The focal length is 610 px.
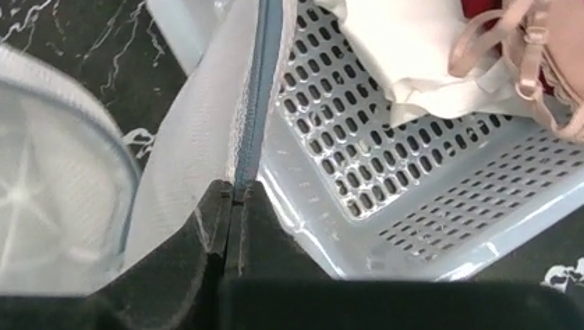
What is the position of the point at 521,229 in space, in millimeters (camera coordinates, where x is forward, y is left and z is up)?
(299, -111, -30)

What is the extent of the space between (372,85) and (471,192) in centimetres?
10.3

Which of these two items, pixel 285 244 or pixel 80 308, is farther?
pixel 285 244

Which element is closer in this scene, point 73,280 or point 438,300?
point 438,300

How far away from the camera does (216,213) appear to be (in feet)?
0.37

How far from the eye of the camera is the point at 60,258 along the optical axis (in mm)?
324

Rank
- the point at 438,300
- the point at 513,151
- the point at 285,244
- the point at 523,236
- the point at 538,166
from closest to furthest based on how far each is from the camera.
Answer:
the point at 438,300 < the point at 285,244 < the point at 523,236 < the point at 538,166 < the point at 513,151

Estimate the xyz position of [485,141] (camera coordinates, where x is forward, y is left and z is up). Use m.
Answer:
(0.409, -0.129, 0.017)

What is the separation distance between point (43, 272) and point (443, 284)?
322mm

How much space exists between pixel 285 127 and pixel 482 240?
0.15 metres

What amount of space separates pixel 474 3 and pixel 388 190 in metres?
0.13

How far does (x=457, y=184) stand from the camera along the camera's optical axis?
1.269 ft

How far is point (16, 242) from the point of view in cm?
31.9

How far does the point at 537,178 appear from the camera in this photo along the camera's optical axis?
33.2 centimetres

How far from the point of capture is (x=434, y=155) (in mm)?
411

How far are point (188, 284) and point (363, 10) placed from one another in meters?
0.29

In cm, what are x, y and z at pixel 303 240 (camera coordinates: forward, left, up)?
(29.1, -0.5, -3.5)

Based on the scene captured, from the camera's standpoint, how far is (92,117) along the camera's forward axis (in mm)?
329

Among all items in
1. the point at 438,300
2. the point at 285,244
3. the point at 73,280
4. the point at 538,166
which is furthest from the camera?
the point at 538,166

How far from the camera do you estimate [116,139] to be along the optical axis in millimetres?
337

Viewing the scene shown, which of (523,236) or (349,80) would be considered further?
(349,80)

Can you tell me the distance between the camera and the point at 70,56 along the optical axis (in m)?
0.40
